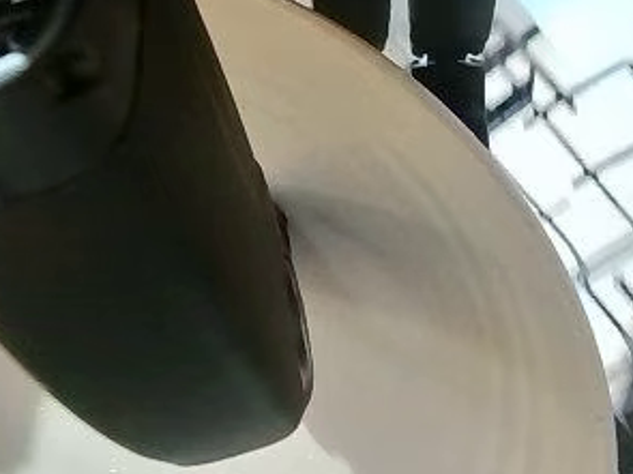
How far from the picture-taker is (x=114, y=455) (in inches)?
6.35

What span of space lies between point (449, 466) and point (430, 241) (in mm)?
49

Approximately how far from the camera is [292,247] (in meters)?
0.115

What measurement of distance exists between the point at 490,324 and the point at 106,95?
0.072 meters

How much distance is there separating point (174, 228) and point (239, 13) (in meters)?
0.036

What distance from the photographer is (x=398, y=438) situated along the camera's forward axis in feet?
0.425

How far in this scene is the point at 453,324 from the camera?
10.7 cm

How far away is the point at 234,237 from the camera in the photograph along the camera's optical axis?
68mm

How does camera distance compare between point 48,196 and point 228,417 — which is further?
point 228,417

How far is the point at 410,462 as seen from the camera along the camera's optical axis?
0.130m

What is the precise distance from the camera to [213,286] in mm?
68

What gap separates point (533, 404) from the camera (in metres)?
0.104

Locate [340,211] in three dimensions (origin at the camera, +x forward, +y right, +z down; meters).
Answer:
(0.104, 0.004, -0.004)

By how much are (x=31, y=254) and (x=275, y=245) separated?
32 mm

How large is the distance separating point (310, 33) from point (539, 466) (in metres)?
0.076

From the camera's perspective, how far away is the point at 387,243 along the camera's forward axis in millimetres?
104

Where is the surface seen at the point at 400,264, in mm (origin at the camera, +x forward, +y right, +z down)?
(106, 13, 4)

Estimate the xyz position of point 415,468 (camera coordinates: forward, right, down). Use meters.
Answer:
(0.130, 0.019, 0.044)

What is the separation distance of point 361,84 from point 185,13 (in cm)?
3.2
